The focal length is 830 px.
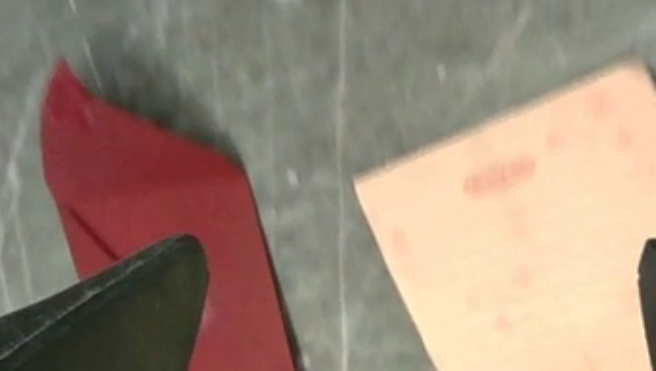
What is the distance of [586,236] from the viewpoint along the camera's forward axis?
295 mm

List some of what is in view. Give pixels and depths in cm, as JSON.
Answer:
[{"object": "flat pale peach paper sheet", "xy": [549, 305], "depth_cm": 31.4}]

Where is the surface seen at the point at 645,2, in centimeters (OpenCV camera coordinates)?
(10.3, -6.0, 25.7)

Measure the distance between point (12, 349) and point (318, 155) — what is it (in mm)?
275

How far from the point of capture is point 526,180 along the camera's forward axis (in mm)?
304

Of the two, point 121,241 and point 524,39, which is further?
point 121,241

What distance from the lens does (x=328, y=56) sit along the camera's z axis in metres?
0.351

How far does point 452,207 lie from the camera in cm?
33.0

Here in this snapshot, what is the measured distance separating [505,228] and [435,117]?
2.03 inches

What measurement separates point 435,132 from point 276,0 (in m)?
0.093

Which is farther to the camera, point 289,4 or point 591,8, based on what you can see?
point 289,4

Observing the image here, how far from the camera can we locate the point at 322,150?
0.368m

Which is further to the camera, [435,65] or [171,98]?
[171,98]

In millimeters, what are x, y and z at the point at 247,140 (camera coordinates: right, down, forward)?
(-36, -21, 397)

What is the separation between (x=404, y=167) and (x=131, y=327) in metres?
0.226

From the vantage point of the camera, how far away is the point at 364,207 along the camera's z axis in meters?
0.360

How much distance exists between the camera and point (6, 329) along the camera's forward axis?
0.353 ft

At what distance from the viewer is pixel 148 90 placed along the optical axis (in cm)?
43.4
